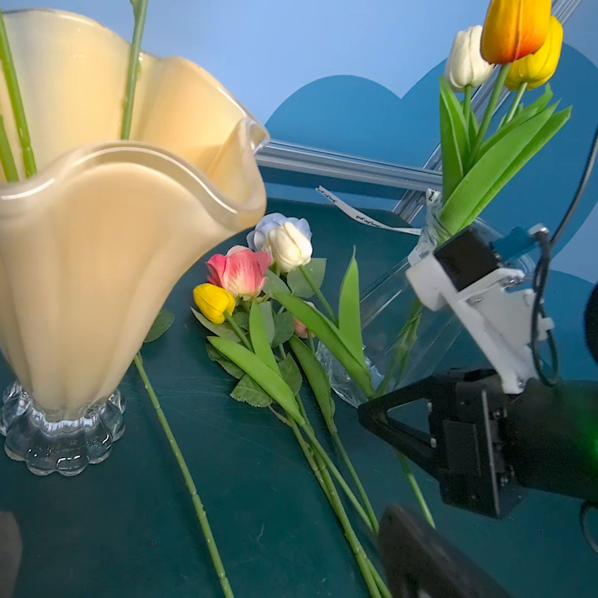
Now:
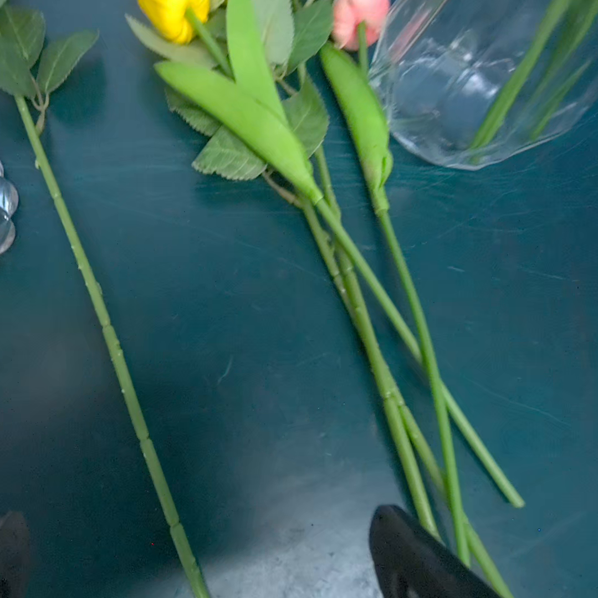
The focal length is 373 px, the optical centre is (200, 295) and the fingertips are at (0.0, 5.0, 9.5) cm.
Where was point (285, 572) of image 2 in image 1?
out of view
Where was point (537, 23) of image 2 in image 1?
[395, 349]
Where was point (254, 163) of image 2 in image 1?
[265, 398]
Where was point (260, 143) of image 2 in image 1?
[269, 387]
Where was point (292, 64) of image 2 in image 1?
[275, 343]
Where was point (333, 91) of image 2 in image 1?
[298, 361]
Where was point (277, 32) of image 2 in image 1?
[268, 327]
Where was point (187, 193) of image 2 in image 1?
[224, 411]
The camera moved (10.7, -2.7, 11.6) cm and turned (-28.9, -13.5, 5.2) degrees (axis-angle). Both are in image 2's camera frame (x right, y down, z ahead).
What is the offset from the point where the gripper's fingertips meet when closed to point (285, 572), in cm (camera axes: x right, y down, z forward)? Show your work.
Match in image 1: out of view, so can't triangulate
Estimated depth ~ 15.4 cm
Right of the camera ~ 3.5 cm
Down from the camera ~ 10.7 cm
Offset = (right, down, depth) - fingertips = (3.5, 10.7, 15.4) - (0.0, 5.0, 9.5) = (3.5, 5.7, 5.9) cm
Between the fingers? no
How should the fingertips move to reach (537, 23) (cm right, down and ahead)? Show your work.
Match in image 1: (395, 349)
Lens distortion: small, but non-square pixels can throw off triangulation
Estimated depth ~ 14.9 cm
Right of the camera ~ 13.5 cm
Down from the camera ~ -10.2 cm
Offset = (right, down, depth) - fingertips = (13.5, -10.2, 14.9) - (0.0, 5.0, 9.5) = (13.5, -15.2, 5.4) cm
Between the fingers? no
